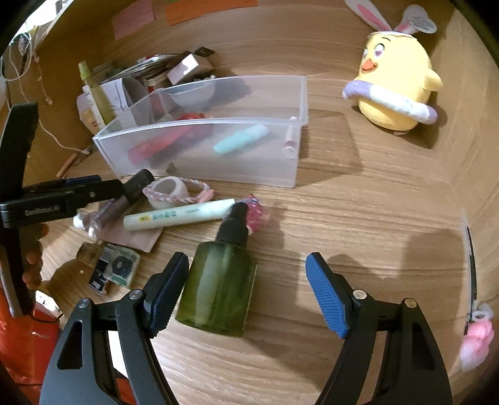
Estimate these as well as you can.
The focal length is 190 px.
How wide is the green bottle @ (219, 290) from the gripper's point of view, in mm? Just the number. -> 39
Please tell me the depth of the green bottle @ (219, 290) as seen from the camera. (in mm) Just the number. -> 94
